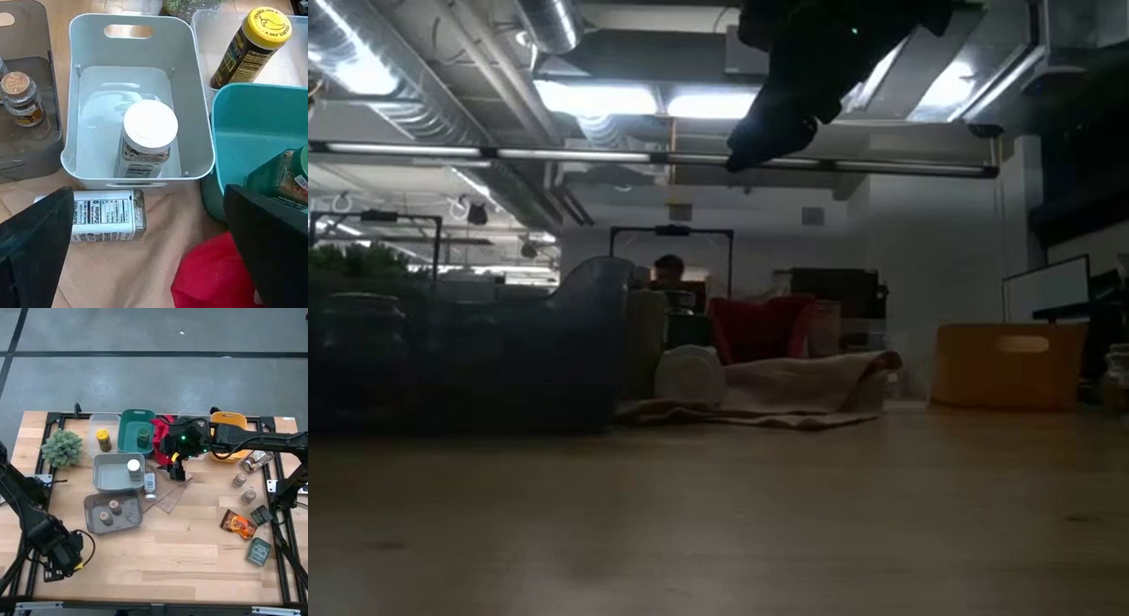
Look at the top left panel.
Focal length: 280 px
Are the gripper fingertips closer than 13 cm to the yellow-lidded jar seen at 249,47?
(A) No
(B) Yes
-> A
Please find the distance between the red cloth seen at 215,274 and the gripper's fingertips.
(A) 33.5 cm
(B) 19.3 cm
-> B
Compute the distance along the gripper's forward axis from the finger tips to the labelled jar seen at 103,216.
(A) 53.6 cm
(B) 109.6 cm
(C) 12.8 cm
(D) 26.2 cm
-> C
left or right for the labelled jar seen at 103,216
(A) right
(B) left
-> B
